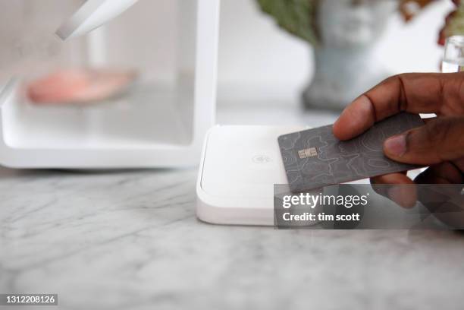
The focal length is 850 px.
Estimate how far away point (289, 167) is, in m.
0.482
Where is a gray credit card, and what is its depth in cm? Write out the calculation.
Location: (342, 156)
Edges: (284, 166), (422, 123)
Apparent size = √((422 - 284)² + (166 - 123)²) = 145 px
True size ≈ 8.0 cm
Distance from the camera = focal length · true size / apparent size = 850 · 8.0 / 145 = 46.9 cm
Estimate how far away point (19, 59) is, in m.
0.661
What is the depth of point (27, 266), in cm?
43.3
